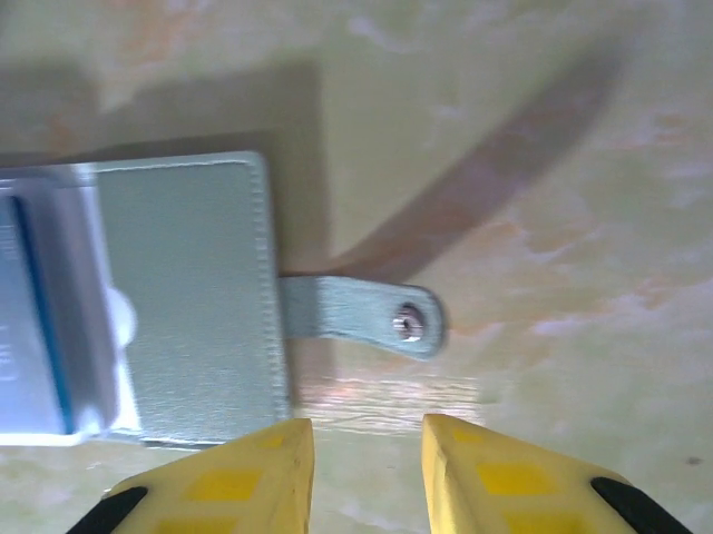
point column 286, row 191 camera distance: 0.141 metres.
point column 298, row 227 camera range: 0.143 metres.
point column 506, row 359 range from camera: 0.145 metres.
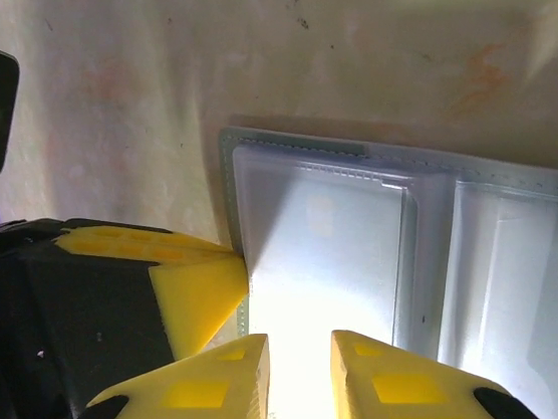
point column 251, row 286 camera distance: 0.142 metres.
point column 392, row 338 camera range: 0.099 metres.
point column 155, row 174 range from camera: 0.187 metres.
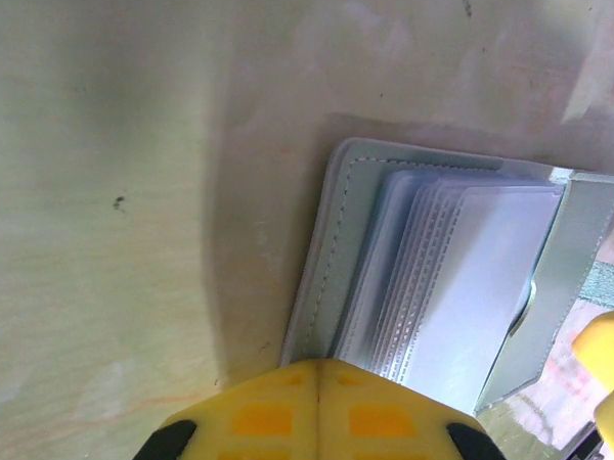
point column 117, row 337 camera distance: 0.065 metres.
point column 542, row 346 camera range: 0.173 metres.
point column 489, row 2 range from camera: 0.087 metres.
